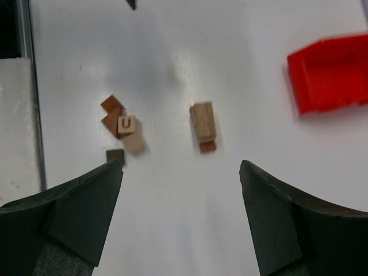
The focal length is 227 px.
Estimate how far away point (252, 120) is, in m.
0.44
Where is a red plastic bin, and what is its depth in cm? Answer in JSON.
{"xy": [330, 71], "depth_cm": 46.1}
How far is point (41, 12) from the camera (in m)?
0.45
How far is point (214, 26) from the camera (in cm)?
46.5
